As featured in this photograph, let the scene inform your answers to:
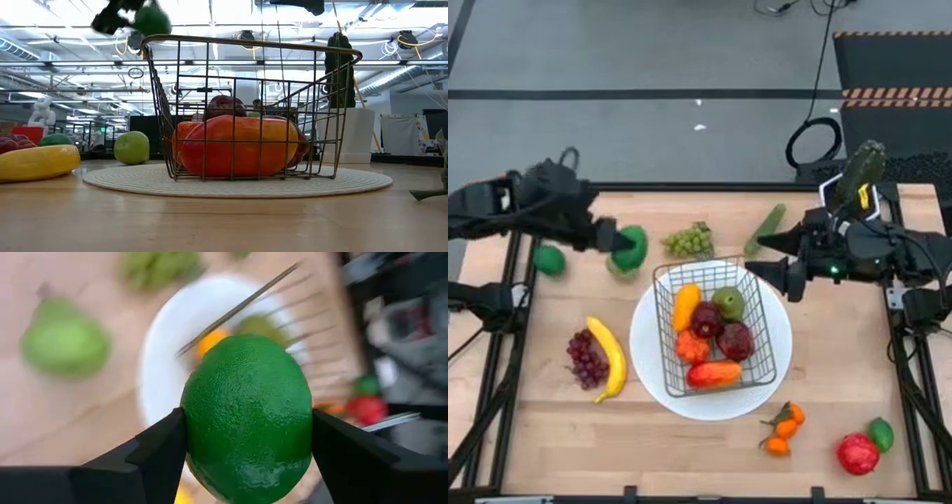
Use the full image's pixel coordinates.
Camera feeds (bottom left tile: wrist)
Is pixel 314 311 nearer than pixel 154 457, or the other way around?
pixel 154 457

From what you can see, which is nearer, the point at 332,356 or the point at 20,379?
the point at 20,379

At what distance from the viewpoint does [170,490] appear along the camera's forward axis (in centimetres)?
8.1

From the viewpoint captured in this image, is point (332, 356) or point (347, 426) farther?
point (332, 356)

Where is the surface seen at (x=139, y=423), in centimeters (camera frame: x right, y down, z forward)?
(-12.0, 5.9, 31.2)

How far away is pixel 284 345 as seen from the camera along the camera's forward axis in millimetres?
346

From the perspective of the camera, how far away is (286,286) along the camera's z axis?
0.490m

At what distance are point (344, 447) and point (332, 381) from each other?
22.72 inches

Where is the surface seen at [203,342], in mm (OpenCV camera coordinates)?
(-32, -53, 322)

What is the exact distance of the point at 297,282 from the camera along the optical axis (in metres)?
0.510

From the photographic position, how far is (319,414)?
0.311 ft

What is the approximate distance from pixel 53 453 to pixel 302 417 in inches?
11.46

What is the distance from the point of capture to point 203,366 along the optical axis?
0.101 m

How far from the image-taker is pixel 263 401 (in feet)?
0.285

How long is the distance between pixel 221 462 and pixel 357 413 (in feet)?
1.967

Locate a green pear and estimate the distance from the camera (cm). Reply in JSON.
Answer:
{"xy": [63, 339], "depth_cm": 21.2}

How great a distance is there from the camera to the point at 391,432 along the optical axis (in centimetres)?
76.0

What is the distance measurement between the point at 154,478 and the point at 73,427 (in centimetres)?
25.8
